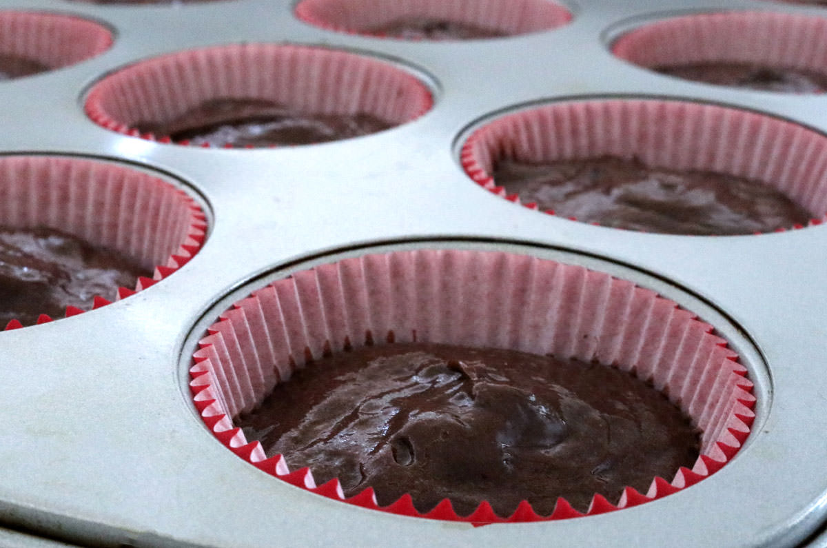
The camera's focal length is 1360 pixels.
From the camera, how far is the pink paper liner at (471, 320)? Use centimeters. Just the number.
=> 18.0
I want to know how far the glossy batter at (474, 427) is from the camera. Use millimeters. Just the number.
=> 155
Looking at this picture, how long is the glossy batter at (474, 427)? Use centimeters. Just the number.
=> 5.3
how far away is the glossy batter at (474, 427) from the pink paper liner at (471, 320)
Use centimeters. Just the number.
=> 2.7
